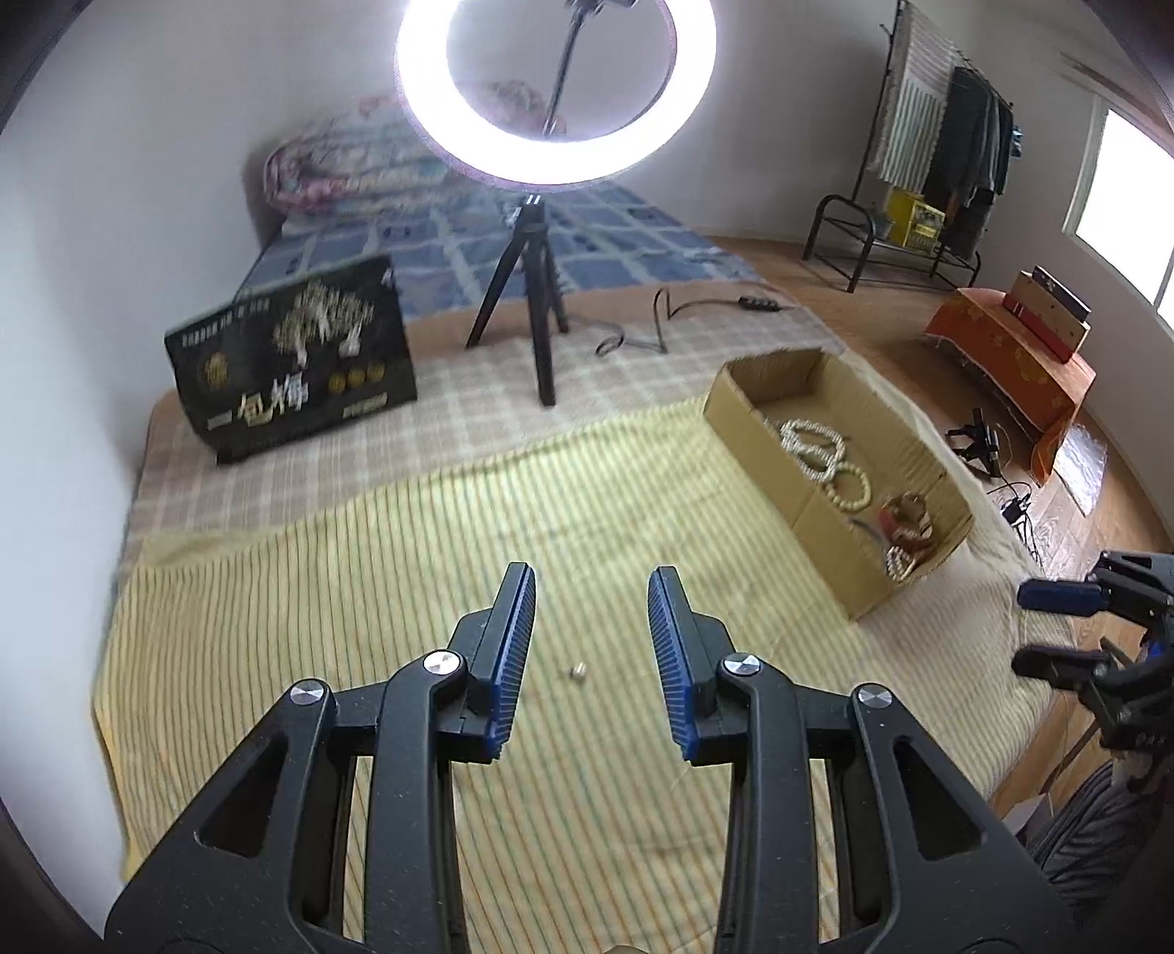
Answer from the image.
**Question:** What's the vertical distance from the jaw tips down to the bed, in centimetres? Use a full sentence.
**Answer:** The tool tip's height over the bed is 16.9 cm.

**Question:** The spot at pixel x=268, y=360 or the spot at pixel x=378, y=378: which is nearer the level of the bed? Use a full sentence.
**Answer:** The one that's lower is the spot at pixel x=378, y=378.

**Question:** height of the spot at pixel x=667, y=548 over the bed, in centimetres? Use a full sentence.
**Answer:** The spot at pixel x=667, y=548 is 0.0 cm above the bed.

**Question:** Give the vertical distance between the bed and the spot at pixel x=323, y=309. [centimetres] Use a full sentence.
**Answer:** Relative to the bed, the height of the spot at pixel x=323, y=309 is 11.2 cm.

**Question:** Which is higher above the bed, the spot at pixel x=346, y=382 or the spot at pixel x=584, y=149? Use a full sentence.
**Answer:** Of the spot at pixel x=346, y=382 and the spot at pixel x=584, y=149, the spot at pixel x=584, y=149 is higher.

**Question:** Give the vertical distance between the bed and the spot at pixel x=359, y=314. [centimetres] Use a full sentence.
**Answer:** Measured up from the bed, the spot at pixel x=359, y=314 is at 9.7 cm.

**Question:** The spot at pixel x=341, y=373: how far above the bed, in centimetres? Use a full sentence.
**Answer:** Measured up from the bed, the spot at pixel x=341, y=373 is at 5.0 cm.

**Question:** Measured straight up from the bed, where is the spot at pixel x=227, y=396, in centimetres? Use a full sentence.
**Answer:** Measured up from the bed, the spot at pixel x=227, y=396 is at 6.8 cm.

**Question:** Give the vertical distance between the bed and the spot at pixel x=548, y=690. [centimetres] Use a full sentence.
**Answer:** The spot at pixel x=548, y=690 is 0.0 cm above the bed.

